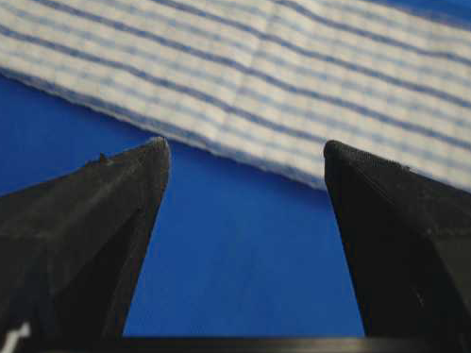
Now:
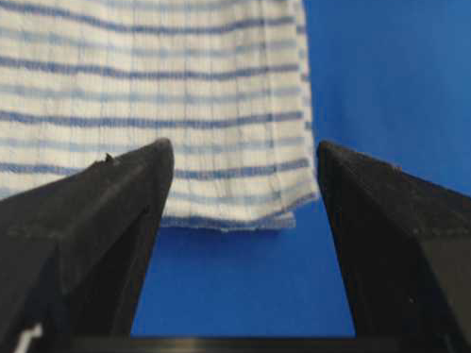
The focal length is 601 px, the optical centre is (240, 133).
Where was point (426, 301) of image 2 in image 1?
on the gripper
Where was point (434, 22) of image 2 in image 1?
out of view
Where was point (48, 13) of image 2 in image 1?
[395, 44]
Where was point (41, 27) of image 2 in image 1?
[388, 54]
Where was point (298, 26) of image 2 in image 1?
out of view
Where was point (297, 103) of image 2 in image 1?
out of view
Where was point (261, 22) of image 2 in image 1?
out of view
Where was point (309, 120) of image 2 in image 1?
out of view
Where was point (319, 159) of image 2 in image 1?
on the gripper
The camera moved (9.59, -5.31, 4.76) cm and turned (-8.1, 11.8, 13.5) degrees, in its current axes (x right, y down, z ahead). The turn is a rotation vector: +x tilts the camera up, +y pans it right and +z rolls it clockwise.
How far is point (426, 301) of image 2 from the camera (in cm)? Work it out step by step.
Match in image 1: it moves with the camera, so can't triangulate
Depth by eye ≈ 8.8 cm
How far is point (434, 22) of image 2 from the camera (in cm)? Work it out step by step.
Match in image 1: out of view, so can't triangulate
Depth by eye ≈ 34.7 cm
